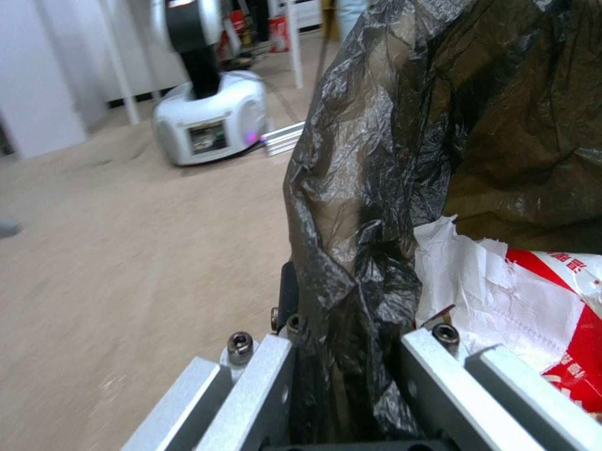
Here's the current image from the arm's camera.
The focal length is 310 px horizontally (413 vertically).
Taking depth into account, what's the distance between point (166,320) and point (226,198)? Best guess: 46.9 cm.
How much distance separates the camera from point (37,140)? Looks like 188.0 cm.
Which one is more distant from the lens: point (166,320) or point (172,242)? I think point (172,242).
